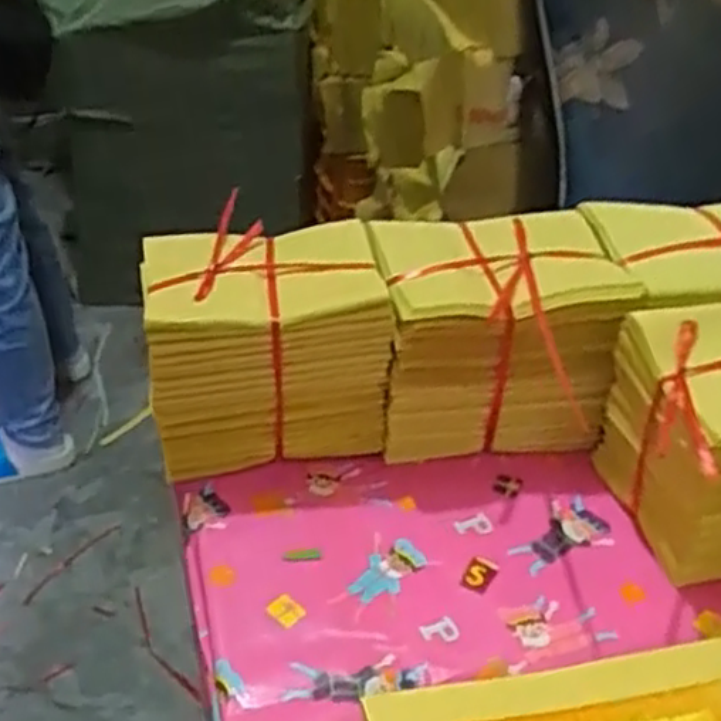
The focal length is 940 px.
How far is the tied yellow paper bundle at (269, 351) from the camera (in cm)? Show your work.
Edge pixels: (233, 234), (231, 471)
Actual span ≈ 17.3 cm
Apparent span = √((233 - 231)² + (471 - 234)²) = 237 px
Depth = focal length × actual span / apparent span = 940 × 17.3 / 237 = 68.6 cm
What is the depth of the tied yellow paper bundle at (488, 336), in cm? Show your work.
Edge pixels: (388, 290), (644, 290)
Actual span ≈ 18.5 cm
Apparent span = 644 - 388 = 256 px
Depth = focal length × actual span / apparent span = 940 × 18.5 / 256 = 67.9 cm
